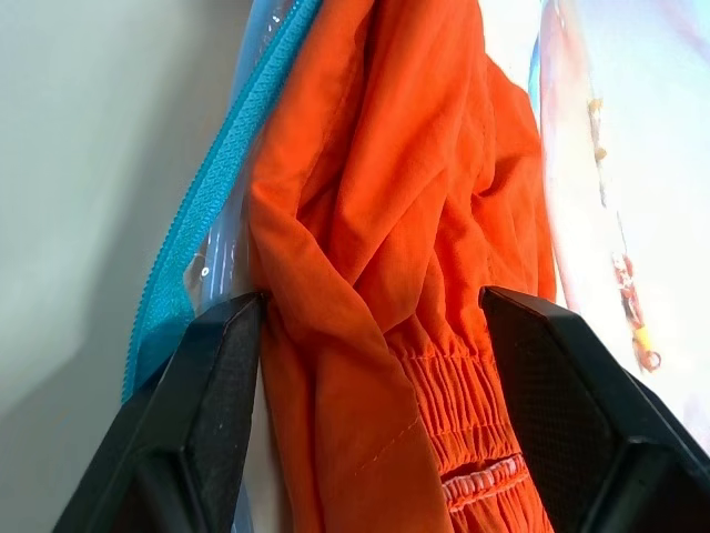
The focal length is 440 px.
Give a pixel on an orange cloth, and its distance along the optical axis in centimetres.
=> (388, 223), 10.7cm
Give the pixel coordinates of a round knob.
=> not in this picture
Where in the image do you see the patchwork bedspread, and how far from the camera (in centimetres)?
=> not in the image
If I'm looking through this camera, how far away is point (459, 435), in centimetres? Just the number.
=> 11.2
